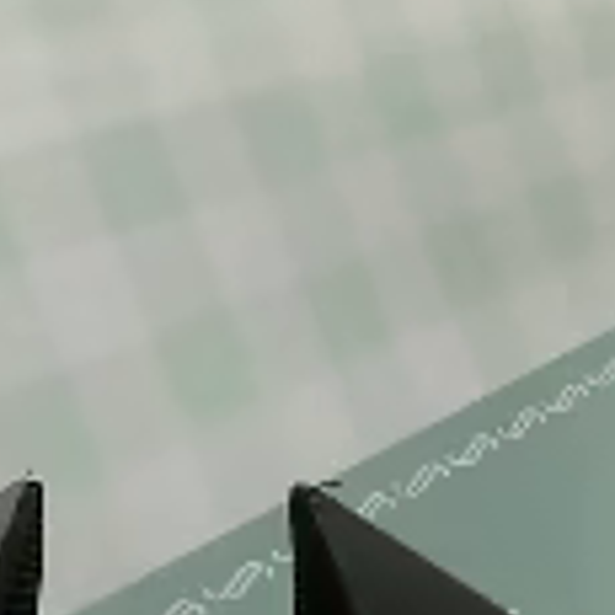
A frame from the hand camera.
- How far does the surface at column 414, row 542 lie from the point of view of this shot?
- About 516 mm.
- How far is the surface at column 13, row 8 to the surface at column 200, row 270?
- It comes to 115 mm.
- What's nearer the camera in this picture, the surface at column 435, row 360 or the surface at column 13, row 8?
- The surface at column 13, row 8 sits closer.
